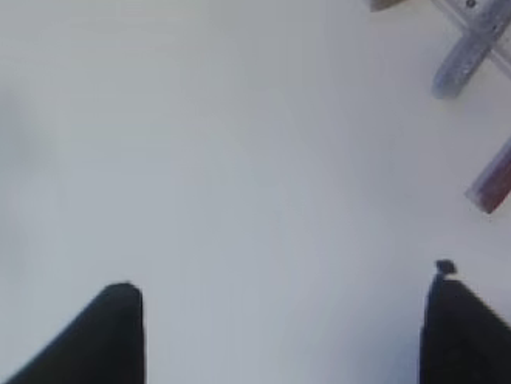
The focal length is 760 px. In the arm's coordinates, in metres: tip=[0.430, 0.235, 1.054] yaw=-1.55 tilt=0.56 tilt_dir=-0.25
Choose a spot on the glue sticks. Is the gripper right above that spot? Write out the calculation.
Glue sticks: pixel (500, 22)
Going straight down, the gripper lands at: (182, 285)
Error right in the picture: about 0.181 m
Error up in the picture: about 0.155 m
Picture right, in the arm's axes = (cos(yaw), sin(yaw)) = (cos(-1.55), sin(-1.55)) = (0.021, -1.000)
Picture up, in the arm's axes = (-sin(yaw), cos(yaw)) = (1.000, 0.021)
Move = error right * picture right + error up * picture up = 0.181 * (0.021, -1.000) + 0.155 * (1.000, 0.021) = (0.159, -0.178) m
Target = tip + move = (0.430, 0.235) + (0.159, -0.178) = (0.589, 0.057) m
Distance to move = sqrt(0.159^2 + (-0.178)^2) = 0.239 m
Lined up (within 0.02 m)? 0.239 >= 0.02, so no
